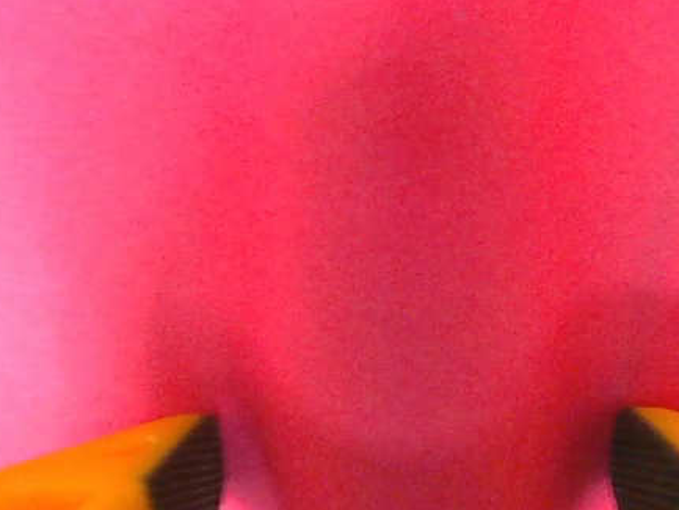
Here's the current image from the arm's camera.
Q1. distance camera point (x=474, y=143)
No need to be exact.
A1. The depth is 8 centimeters.

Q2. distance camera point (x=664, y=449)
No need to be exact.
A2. The depth is 7 centimeters.

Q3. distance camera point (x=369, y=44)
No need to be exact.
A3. The depth is 8 centimeters.

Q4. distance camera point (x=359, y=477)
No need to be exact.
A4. The depth is 10 centimeters.

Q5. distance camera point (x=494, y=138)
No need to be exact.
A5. The depth is 8 centimeters.

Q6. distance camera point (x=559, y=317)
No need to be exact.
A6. The depth is 9 centimeters.

